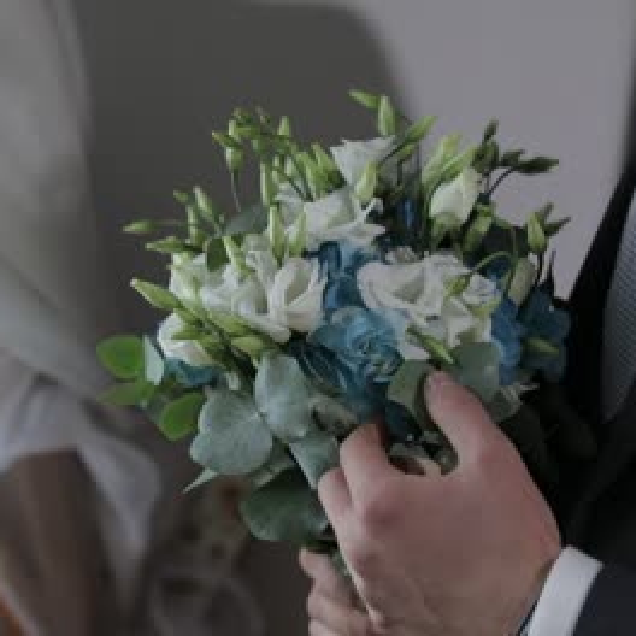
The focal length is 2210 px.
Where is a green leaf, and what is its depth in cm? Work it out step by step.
Position in the image: (285, 511)
Edges: (242, 504), (326, 519)
Size in the image = √((326 − 242)² + (519 − 504)²) = 85 px
Physical size ≈ 5.3 cm
Distance from the camera = focal length × physical size ÷ size in the image = 2210 × 5.3 ÷ 85 = 137.8 cm
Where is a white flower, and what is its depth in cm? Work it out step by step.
Position in the image: (430, 299)
Edges: (357, 280), (487, 316)
Size in the image = √((487 − 357)² + (316 − 280)²) = 135 px
Physical size ≈ 7.9 cm
Distance from the camera = focal length × physical size ÷ size in the image = 2210 × 7.9 ÷ 135 = 129.3 cm
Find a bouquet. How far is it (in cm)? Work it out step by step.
Position in the image: (340, 309)
Edges: (109, 401), (548, 208)
Size in the image = √((548 − 109)² + (401 − 208)²) = 480 px
Physical size ≈ 28.8 cm
Distance from the camera = focal length × physical size ÷ size in the image = 2210 × 28.8 ÷ 480 = 132.6 cm
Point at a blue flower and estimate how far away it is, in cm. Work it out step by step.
Position in the image: (352, 357)
Edges: (331, 319), (381, 408)
Size in the image = √((381 − 331)² + (408 − 319)²) = 102 px
Physical size ≈ 6.0 cm
Distance from the camera = focal length × physical size ÷ size in the image = 2210 × 6.0 ÷ 102 = 130.0 cm
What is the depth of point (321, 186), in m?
1.368
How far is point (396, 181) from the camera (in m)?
1.384
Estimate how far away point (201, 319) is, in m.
1.325
